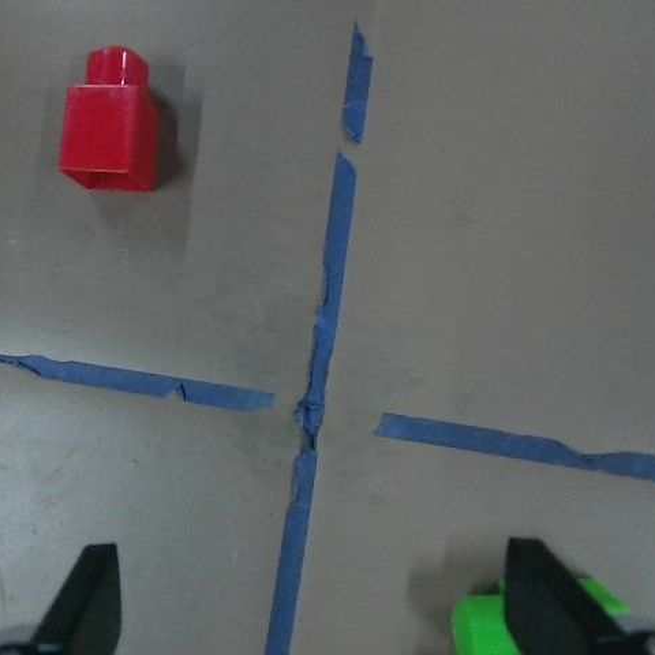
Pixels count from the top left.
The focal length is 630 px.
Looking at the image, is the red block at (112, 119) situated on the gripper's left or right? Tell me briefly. The red block at (112, 119) lies to the gripper's left.
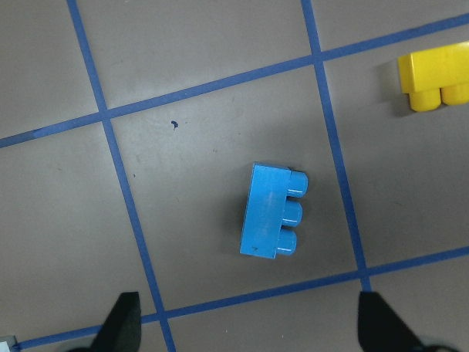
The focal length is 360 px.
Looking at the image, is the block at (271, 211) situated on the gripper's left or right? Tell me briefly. The block at (271, 211) lies to the gripper's right.
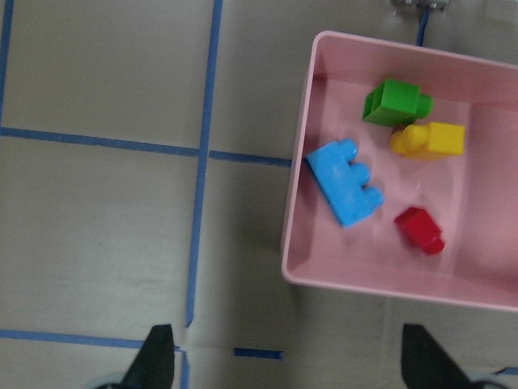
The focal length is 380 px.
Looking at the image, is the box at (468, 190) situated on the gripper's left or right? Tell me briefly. The box at (468, 190) lies to the gripper's right.
